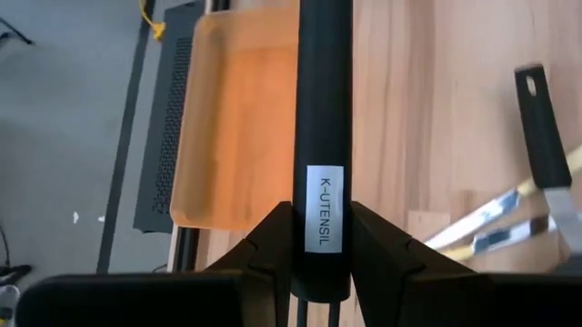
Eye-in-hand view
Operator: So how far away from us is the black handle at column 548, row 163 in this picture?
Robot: Roughly 10.5 inches from the viewpoint.
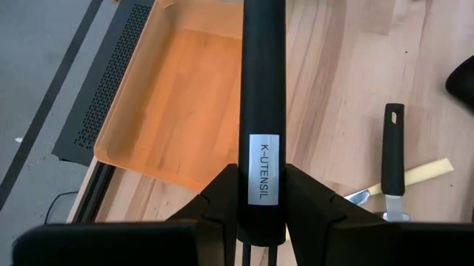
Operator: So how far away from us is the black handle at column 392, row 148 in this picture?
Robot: Roughly 12.0 inches from the viewpoint.
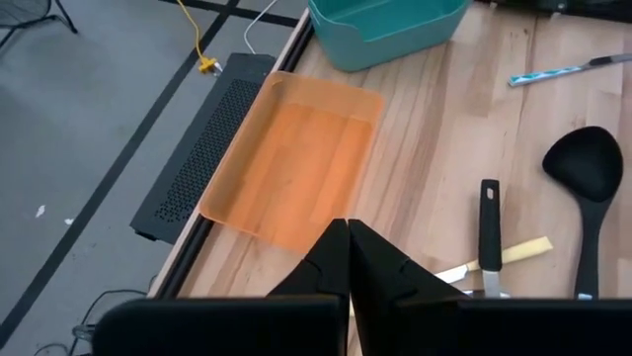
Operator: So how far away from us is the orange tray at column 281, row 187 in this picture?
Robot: Roughly 19.4 inches from the viewpoint.
